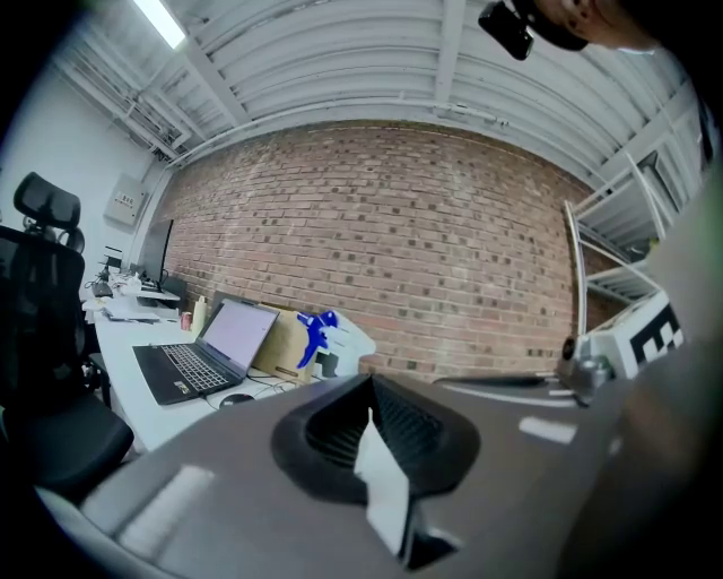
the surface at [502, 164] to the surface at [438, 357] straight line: 1315 mm
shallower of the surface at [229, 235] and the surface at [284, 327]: the surface at [284, 327]
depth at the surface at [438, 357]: 698 mm
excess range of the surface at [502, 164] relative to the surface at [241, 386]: 418 mm
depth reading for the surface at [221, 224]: 987 mm
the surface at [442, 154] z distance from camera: 865 mm
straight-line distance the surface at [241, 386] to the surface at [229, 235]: 1017 mm
